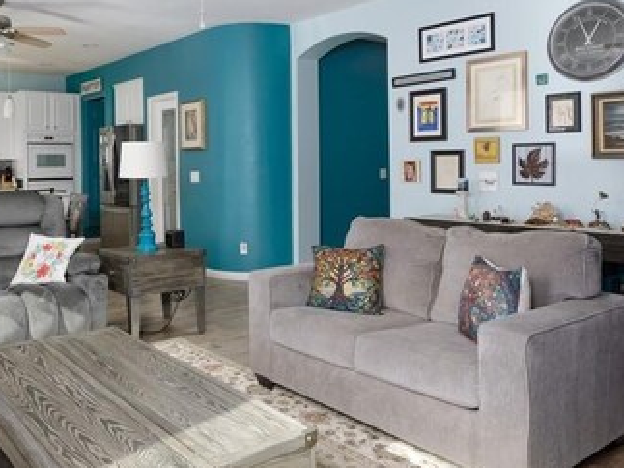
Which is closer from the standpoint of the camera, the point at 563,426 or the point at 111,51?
the point at 563,426

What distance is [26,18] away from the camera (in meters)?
5.23

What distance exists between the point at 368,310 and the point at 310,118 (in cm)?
344

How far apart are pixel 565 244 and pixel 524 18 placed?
2260mm

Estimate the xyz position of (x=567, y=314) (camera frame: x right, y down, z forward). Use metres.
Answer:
(0.92, 0.28, 2.38)

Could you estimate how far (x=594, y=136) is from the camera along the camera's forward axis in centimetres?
405

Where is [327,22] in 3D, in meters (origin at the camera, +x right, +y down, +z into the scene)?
(0.13, -2.09, 5.61)

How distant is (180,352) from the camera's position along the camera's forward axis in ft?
12.2

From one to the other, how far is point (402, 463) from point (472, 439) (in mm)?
334

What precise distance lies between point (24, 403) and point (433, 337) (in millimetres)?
1654

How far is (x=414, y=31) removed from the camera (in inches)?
194

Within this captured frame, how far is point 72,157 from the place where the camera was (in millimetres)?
8590

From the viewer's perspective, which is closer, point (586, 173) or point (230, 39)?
point (586, 173)

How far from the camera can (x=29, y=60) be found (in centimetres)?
731

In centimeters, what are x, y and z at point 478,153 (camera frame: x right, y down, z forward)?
(123, -63, 464)

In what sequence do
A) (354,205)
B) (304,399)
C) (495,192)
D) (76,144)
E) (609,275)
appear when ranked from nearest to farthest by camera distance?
(304,399) → (609,275) → (495,192) → (354,205) → (76,144)

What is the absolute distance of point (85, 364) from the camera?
2.13 m

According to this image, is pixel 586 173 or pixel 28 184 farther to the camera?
pixel 28 184

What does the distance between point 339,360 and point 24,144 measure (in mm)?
7065

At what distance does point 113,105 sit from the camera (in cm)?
768

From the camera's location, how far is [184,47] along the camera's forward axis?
633 cm

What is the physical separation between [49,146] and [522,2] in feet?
22.3

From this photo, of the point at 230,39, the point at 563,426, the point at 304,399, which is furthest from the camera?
the point at 230,39
